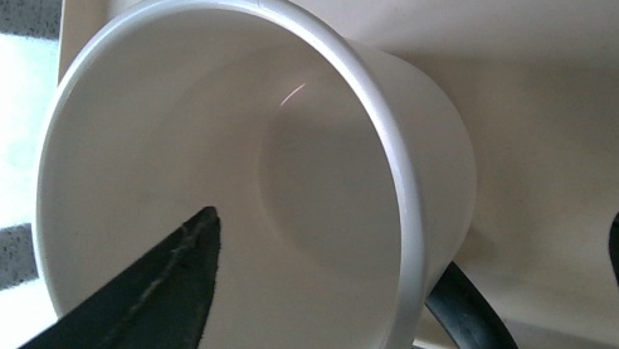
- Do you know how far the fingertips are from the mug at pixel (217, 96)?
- About 8.3 cm
